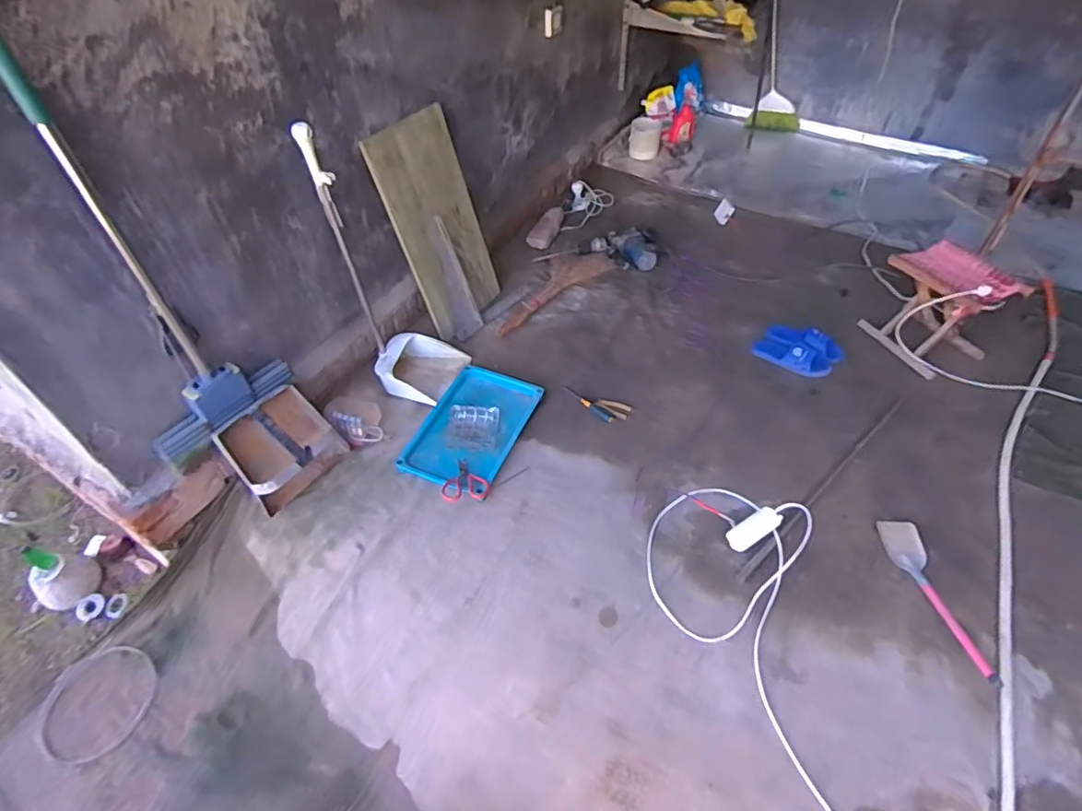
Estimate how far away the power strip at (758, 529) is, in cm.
144.1
